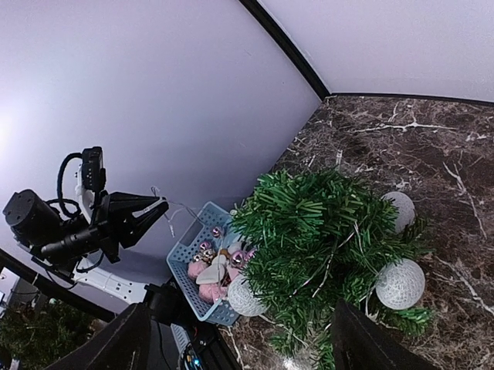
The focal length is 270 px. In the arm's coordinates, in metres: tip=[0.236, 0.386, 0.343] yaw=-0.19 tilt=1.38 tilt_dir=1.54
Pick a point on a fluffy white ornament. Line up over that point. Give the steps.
Fluffy white ornament: pixel (400, 287)
Going straight down, the gripper lands at: (396, 367)
Offset right in the picture ≈ 0.049 m
Offset up in the picture ≈ 0.053 m
Picture right, in the arm's axes = (cos(yaw), sin(yaw)) = (cos(-0.19), sin(-0.19)) = (0.982, -0.189)
Picture up, in the arm's axes = (-sin(yaw), cos(yaw)) = (0.189, 0.982)
Move = offset right · picture right + offset up · picture up = 0.049 · (0.982, -0.189) + 0.053 · (0.189, 0.982) = (0.058, 0.043) m
Goal = tip + move = (0.236, 0.386) + (0.058, 0.043) = (0.294, 0.429) m
Distance to move = √(0.058² + 0.043²) = 0.072 m
Lined up before moving (within 0.02 m)? 0.072 ≥ 0.02, so no
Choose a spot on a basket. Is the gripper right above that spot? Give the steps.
Basket: pixel (218, 312)
Going straight down, the gripper lands at: (396, 367)
Offset right in the picture ≈ -0.285 m
Offset up in the picture ≈ 0.166 m
Picture right, in the arm's axes = (cos(yaw), sin(yaw)) = (cos(-0.19), sin(-0.19)) = (0.982, -0.189)
Picture up, in the arm's axes = (-sin(yaw), cos(yaw)) = (0.189, 0.982)
Move = offset right · picture right + offset up · picture up = -0.285 · (0.982, -0.189) + 0.166 · (0.189, 0.982) = (-0.248, 0.217) m
Goal = tip + move = (0.236, 0.386) + (-0.248, 0.217) = (-0.012, 0.603) m
Distance to move = √((-0.248)² + 0.217²) = 0.330 m
Lined up (within 0.02 m)? 0.330 ≥ 0.02, so no
